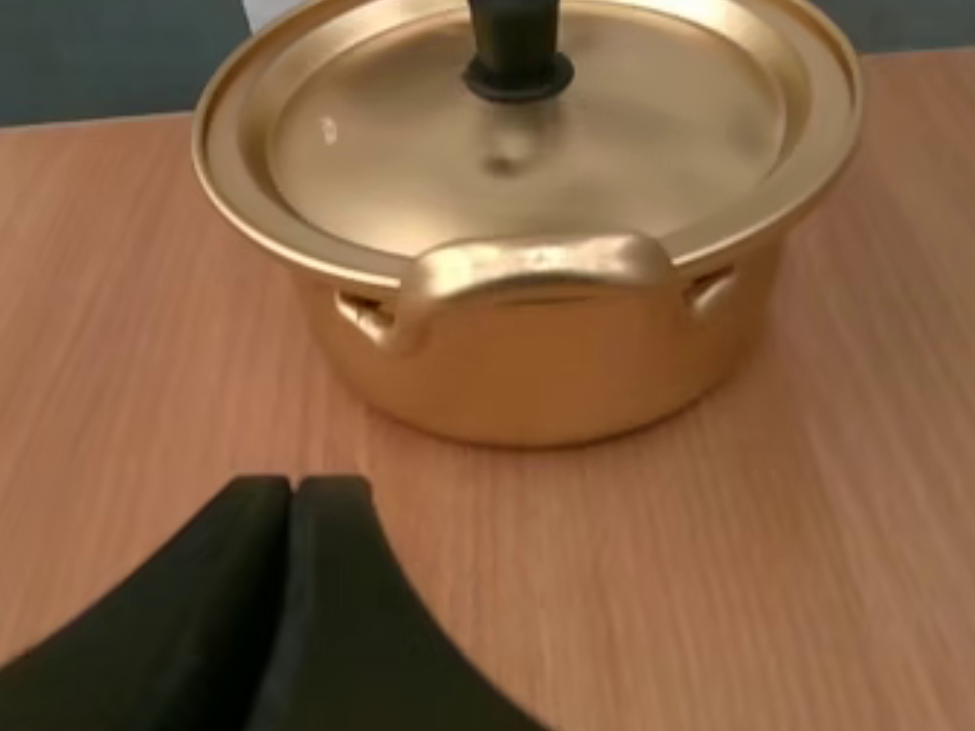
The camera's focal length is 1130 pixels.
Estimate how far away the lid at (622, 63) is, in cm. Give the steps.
Actual span: about 16.7 cm
Endpoints: (208, 92), (848, 48)
Span in pixels = sqrt((848 - 208)^2 + (92 - 48)^2) = 642 px
Distance from the camera = focal length * actual span / span in pixels = 1130 * 16.7 / 642 = 29.4 cm
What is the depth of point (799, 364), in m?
0.299
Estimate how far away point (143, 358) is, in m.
0.334
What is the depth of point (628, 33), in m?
0.318
